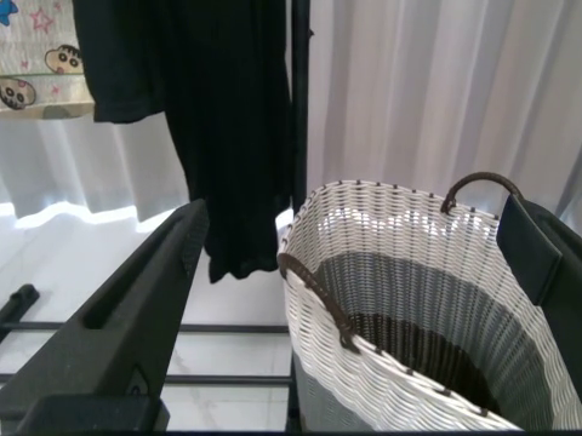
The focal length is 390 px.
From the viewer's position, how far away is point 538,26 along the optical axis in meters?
1.028

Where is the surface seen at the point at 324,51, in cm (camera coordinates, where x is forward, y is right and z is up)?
(112.5, 9.8, 48.2)

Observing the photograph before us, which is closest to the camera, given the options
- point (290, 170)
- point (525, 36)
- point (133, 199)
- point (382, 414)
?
point (382, 414)

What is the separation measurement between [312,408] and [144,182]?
3.359 ft

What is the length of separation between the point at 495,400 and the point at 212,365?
586 millimetres

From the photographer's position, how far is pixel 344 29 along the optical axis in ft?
3.571

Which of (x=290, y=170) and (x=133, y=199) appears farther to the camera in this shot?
(x=133, y=199)

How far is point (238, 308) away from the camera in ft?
3.419

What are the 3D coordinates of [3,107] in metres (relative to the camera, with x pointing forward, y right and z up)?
(0.500, -0.347, 0.134)

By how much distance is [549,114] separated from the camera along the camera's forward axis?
1.159 metres

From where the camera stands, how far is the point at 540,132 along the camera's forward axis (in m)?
1.195

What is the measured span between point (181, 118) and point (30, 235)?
994 mm

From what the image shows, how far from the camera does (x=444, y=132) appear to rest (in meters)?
1.208

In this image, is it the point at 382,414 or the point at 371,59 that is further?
the point at 371,59

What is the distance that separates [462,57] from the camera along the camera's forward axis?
42.76 inches

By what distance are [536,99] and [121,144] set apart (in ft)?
4.304

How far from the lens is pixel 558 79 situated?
1100 mm

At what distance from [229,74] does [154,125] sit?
84.2 cm

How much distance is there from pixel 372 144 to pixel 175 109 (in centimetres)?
85.8

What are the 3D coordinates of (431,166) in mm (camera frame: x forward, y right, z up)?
(1284, 472, 174)

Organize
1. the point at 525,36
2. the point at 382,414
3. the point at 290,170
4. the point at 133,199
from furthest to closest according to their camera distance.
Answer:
the point at 133,199, the point at 525,36, the point at 290,170, the point at 382,414

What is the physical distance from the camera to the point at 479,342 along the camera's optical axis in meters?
0.688
